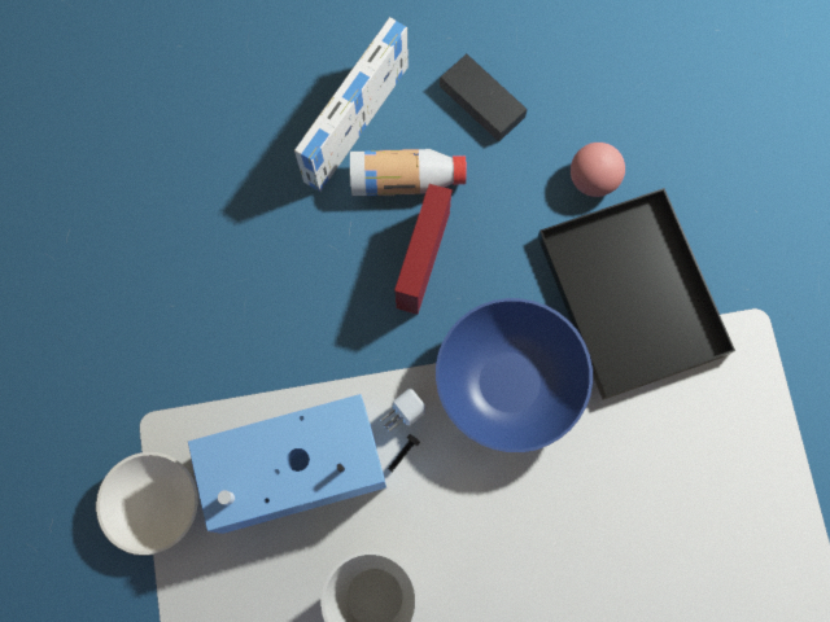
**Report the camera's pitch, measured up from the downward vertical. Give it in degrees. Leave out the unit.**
14

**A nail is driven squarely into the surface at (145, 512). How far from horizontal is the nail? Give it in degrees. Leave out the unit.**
90

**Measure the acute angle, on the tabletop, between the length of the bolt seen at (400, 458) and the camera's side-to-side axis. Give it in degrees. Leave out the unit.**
52

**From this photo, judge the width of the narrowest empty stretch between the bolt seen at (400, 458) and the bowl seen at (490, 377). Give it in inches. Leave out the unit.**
2

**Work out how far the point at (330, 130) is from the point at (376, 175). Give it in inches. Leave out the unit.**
3

